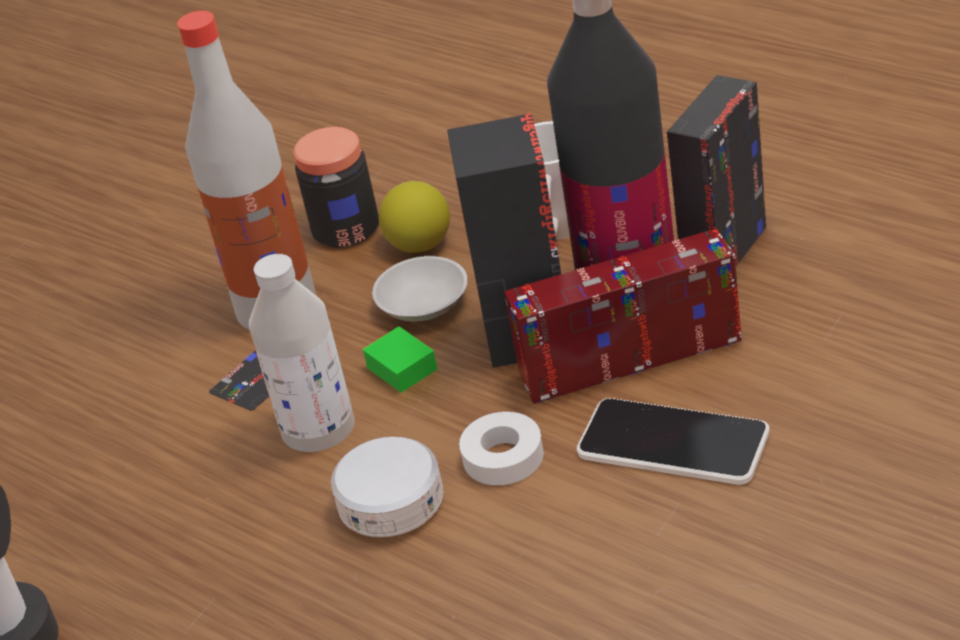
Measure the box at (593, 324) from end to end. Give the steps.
Actual size ≈ 19.0 cm
Endpoints: (515, 348), (736, 283)
Size in the image = √((736 - 515)² + (348 - 283)²) = 230 px
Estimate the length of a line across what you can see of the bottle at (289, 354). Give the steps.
Actual size ≈ 6.1 cm
Endpoints: (260, 363), (333, 342)
Size in the image = √((333 - 260)² + (363 - 342)²) = 76 px
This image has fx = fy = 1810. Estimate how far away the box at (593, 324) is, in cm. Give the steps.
Distance from the camera = focal length · actual size / size in the image = 1810 · 19.0 / 230 = 149.5 cm
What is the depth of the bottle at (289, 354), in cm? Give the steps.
Distance from the camera = focal length · actual size / size in the image = 1810 · 6.1 / 76 = 145.3 cm
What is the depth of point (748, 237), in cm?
161.4
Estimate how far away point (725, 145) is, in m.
1.525
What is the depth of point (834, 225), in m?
1.632
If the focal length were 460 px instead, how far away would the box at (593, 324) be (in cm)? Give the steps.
Distance from the camera = focal length · actual size / size in the image = 460 · 19.0 / 230 = 38.0 cm
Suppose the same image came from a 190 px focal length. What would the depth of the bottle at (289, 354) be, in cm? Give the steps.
Distance from the camera = focal length · actual size / size in the image = 190 · 6.1 / 76 = 15.2 cm
